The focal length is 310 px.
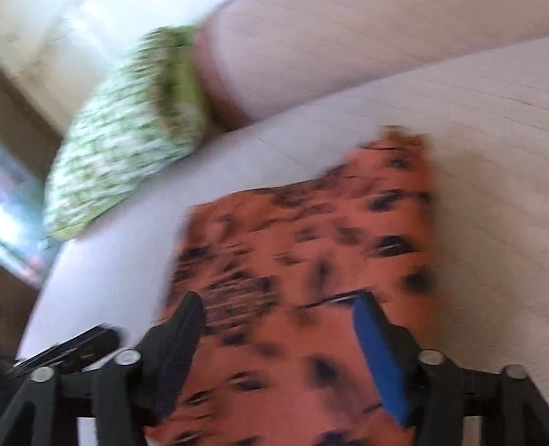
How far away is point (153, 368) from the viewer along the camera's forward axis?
2.93 inches

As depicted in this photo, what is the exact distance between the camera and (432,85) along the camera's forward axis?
0.34m

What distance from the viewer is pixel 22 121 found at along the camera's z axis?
87.5cm

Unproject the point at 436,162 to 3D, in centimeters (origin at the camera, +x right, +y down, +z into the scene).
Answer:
(15.7, -5.7, 26.4)

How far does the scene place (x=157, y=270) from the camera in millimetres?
403

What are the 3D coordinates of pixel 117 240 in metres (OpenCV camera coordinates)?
(-0.300, 0.036, 0.533)

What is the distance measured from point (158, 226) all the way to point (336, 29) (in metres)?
0.43

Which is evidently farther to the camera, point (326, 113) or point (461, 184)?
point (326, 113)

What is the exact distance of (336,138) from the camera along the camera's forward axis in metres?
0.38

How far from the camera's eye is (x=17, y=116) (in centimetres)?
85.3

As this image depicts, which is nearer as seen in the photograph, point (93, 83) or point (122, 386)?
point (122, 386)

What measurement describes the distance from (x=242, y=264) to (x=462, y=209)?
188 mm

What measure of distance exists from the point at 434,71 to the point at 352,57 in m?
0.14

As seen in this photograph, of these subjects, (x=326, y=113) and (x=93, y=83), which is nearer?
(x=326, y=113)

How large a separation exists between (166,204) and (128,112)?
19.1 cm

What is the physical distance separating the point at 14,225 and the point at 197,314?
1.27 metres

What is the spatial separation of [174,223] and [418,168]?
36.2cm

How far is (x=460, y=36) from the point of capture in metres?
0.34

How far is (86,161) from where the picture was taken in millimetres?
546

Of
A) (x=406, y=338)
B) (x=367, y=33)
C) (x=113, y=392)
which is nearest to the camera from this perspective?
(x=113, y=392)

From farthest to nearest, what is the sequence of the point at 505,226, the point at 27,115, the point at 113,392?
the point at 27,115 > the point at 505,226 > the point at 113,392

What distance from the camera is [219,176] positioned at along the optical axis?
472mm

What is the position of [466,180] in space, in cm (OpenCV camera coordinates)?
(17.1, -3.6, 23.4)
